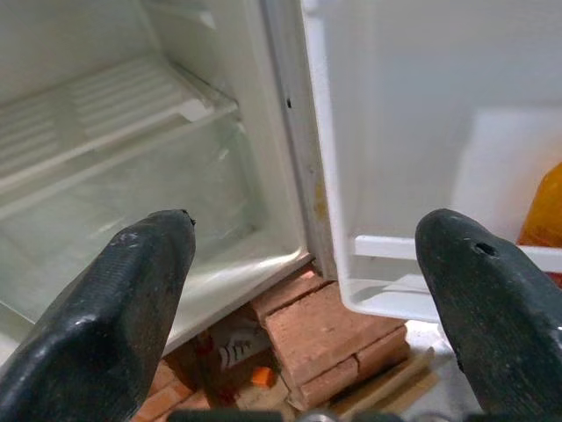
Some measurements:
What depth would a depth sensor at the camera report for point x=315, y=56, in centimeters? Number only. Answer: 22.8
From where this photo was taken, how far away is point x=68, y=140, in centimeters? Number only. Answer: 40.8
please estimate depth for point x=531, y=173
(in centimeters) Number only. Answer: 32.3
Is point x=141, y=109 nearer to the point the photo was taken from than point x=392, y=99? Answer: No.
what depth is point x=335, y=341 at
(in centimeters) Number only. Answer: 50.7
If I'm looking through this camera, how far away is point x=294, y=195, in centimeters? Number only. Answer: 46.6
Distance, point x=68, y=140 to point x=294, y=195, in centimeters? Number only. Answer: 27.7
How far does point x=141, y=109 sit from point x=392, y=99, in centimeters? Number only. Answer: 29.6
